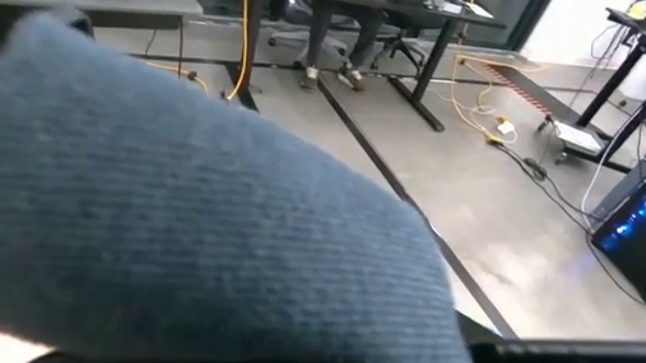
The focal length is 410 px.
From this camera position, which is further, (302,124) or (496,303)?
(302,124)

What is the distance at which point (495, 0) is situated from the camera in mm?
4699

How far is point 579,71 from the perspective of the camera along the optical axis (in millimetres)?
4710

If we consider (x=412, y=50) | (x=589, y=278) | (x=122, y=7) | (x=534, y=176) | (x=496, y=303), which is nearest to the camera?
(x=122, y=7)

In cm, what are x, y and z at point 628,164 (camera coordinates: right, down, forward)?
(220.4, -11.8, 305.0)

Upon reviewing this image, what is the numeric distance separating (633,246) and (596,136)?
136.6 cm

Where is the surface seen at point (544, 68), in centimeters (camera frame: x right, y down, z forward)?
(252.6, -129.5, 480.6)

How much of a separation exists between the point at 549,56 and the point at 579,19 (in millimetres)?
457

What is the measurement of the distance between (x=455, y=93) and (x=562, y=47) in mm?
1994

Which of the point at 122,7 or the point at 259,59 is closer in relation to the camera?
the point at 122,7

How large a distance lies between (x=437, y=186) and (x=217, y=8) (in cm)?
240.1

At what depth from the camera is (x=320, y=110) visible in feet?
9.176

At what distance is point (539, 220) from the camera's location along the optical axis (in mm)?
2474

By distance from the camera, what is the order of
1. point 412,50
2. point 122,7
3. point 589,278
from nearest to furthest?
1. point 122,7
2. point 589,278
3. point 412,50

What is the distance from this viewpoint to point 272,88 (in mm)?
2851

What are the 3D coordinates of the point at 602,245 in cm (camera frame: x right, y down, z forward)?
(160.8, 36.9, 242.7)

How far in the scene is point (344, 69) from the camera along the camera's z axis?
3226 millimetres

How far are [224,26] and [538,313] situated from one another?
120.20 inches

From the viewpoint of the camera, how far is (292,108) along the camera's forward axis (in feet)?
8.886

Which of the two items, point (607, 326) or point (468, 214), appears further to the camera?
point (468, 214)

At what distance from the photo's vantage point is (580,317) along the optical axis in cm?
193.9

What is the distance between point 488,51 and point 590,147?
2.237m

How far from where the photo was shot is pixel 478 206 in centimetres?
241.1
